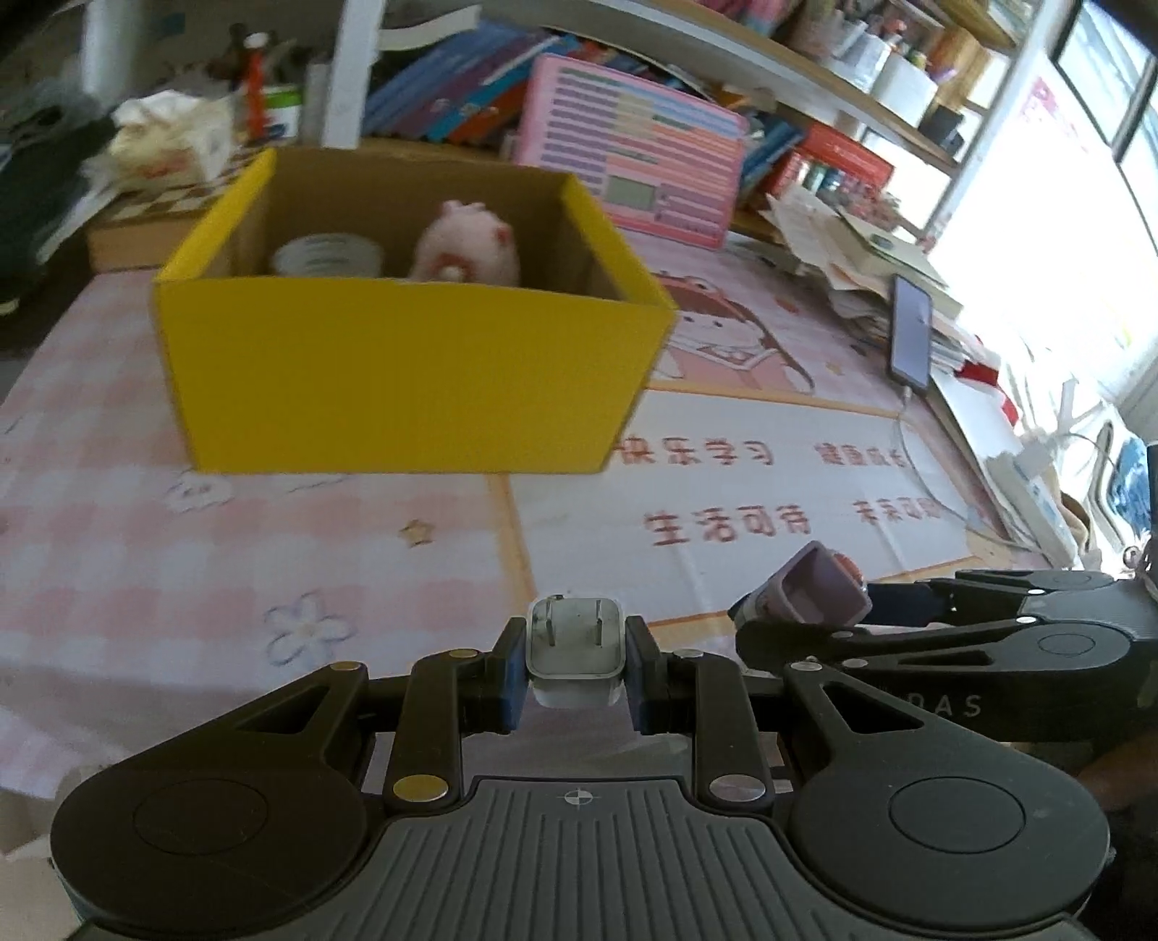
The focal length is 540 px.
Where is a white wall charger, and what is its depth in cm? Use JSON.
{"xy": [576, 648], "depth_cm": 13.0}
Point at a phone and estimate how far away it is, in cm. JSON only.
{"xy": [910, 335], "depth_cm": 58.5}
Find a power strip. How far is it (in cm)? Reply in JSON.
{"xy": [1028, 493], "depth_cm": 48.3}
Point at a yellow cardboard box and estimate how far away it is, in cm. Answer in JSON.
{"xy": [406, 377], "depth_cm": 23.3}
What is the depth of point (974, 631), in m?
0.123
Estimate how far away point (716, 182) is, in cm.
64.1
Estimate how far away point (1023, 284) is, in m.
1.184
